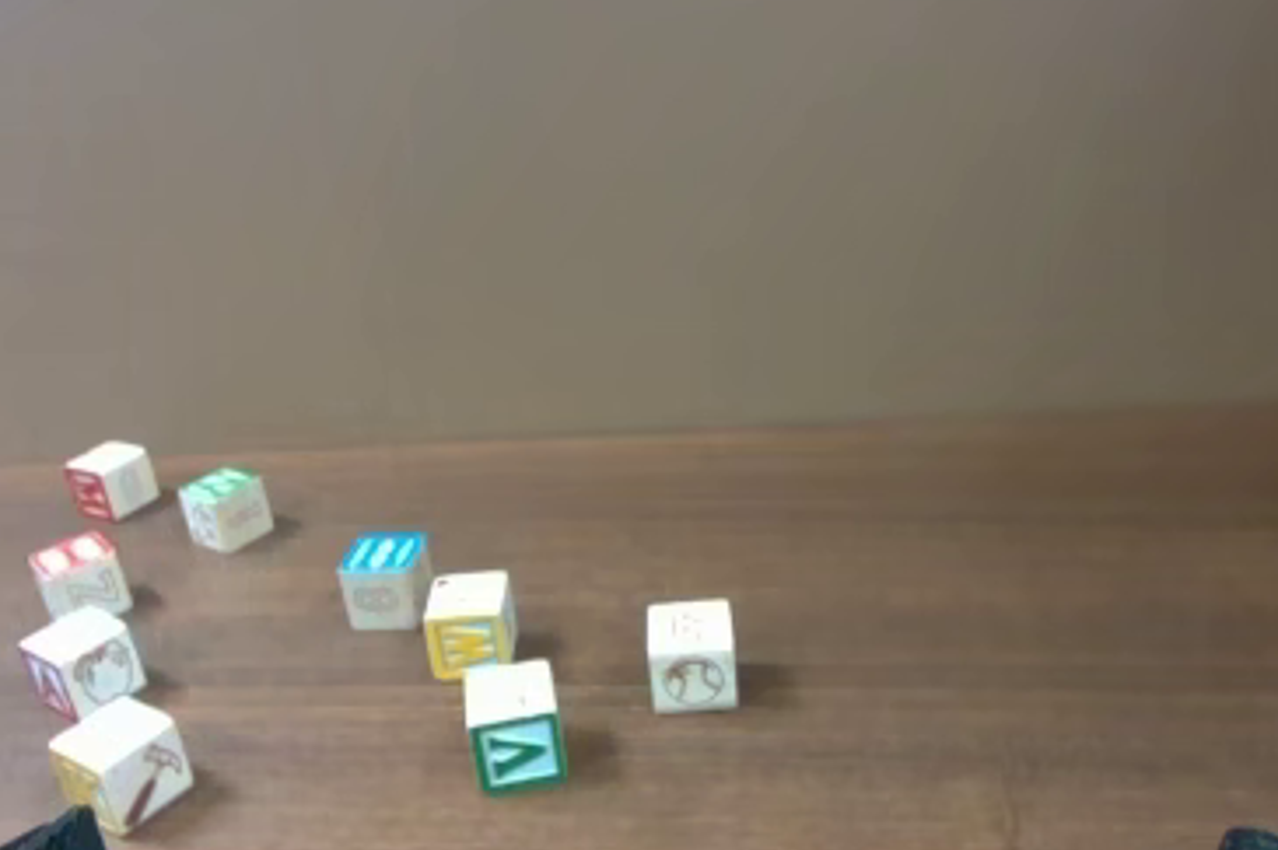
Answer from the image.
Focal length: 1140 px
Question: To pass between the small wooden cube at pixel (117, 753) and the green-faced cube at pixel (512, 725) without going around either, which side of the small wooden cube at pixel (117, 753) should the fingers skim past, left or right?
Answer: right

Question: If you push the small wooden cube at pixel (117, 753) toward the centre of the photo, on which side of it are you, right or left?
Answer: left

